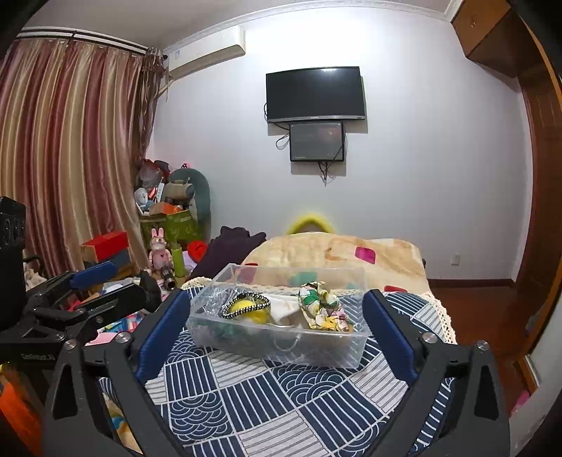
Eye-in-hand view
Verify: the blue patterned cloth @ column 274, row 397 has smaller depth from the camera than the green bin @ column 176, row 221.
yes
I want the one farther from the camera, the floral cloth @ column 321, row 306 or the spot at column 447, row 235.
the spot at column 447, row 235
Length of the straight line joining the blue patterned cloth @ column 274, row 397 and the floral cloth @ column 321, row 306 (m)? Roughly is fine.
0.13 m
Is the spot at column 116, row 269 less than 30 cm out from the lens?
yes
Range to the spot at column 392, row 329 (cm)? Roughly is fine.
7 cm
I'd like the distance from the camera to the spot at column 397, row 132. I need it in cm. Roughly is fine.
126 cm
